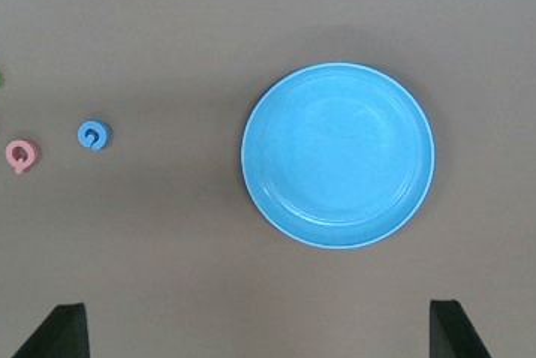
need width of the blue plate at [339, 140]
About 8 inches
